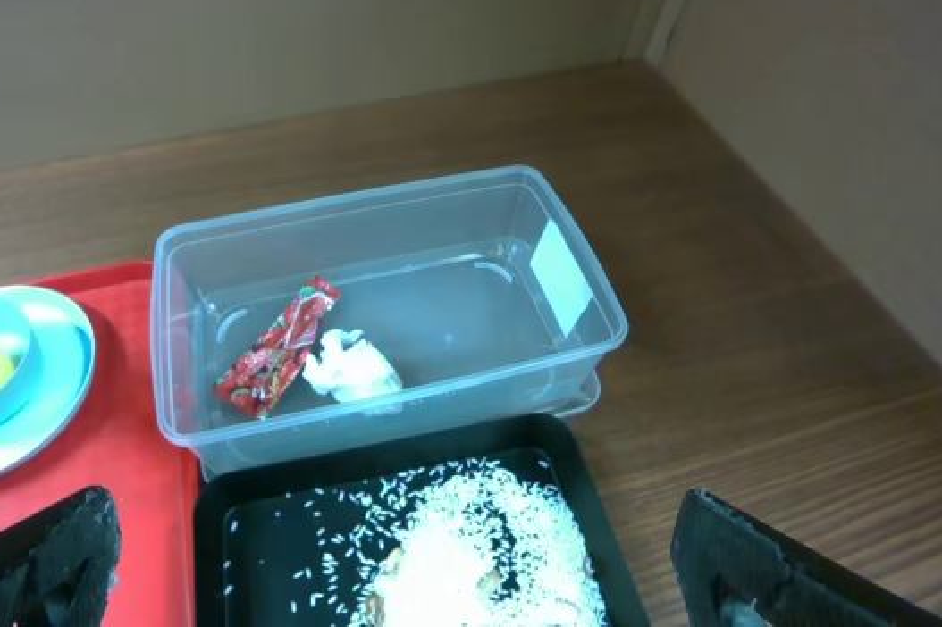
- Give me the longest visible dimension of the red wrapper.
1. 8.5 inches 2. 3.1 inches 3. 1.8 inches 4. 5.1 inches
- 4
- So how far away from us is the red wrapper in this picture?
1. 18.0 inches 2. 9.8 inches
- 1
